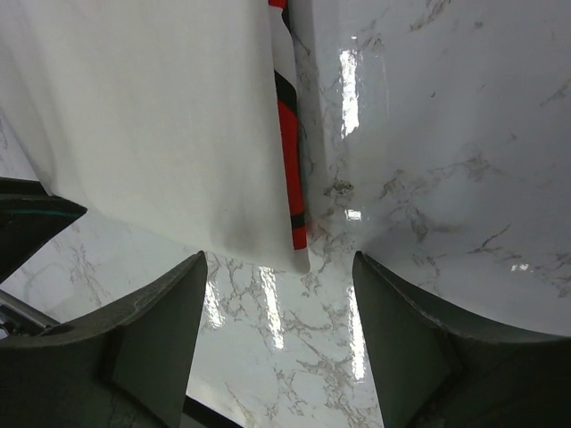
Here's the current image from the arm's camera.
The depth of the point at [177, 44] exceeds that of the point at [133, 393] by 57 mm.
The point at [389, 315] lies at roughly 101 mm from the camera.
A straight line from the point at [343, 155] to the point at [133, 393] would be 101 mm long.
